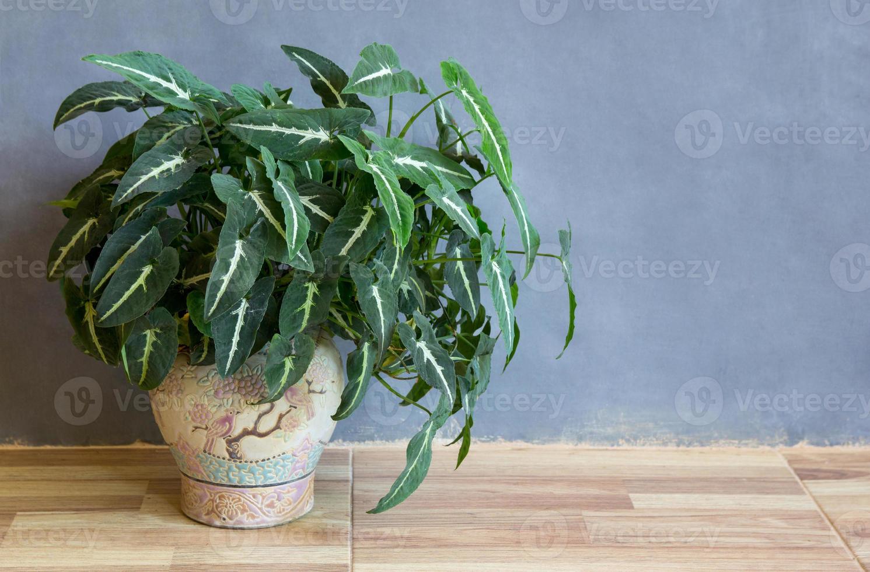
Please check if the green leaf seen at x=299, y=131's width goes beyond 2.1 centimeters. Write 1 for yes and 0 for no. 1
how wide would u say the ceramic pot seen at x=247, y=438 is 22 centimeters.
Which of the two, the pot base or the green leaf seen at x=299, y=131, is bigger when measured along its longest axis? The pot base.
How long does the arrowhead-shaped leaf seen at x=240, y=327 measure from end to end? 12 centimeters.
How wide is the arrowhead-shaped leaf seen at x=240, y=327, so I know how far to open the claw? 7 centimeters.
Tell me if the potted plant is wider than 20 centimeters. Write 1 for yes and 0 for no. 1
